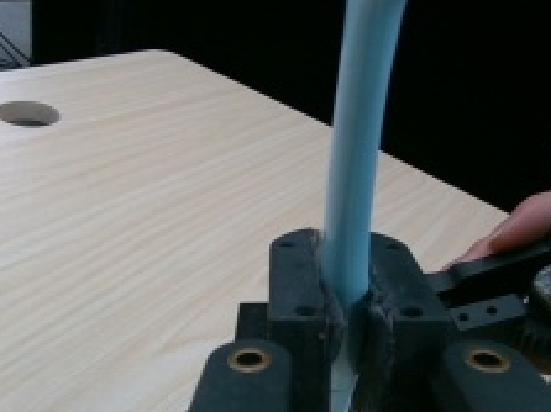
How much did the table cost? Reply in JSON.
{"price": null, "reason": "The photo can't show what the table cost."}
depth from camera for the surface at (206,376)
[centimetres] Digits only.
6.7
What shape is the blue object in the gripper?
It is long and thin, like a rod or tube.
depth from camera for the stick at (349,225)
[centimetres] Digits only.
8.3
what depth is the surface at (240,55) at
[centimetres] Digits only.
123.8
Is the surface at (245,297) nearer the camera than the surface at (112,388) is? Reply YES or NO.
NO
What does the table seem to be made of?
The table seems to be made of light wood or a wood-look laminate.
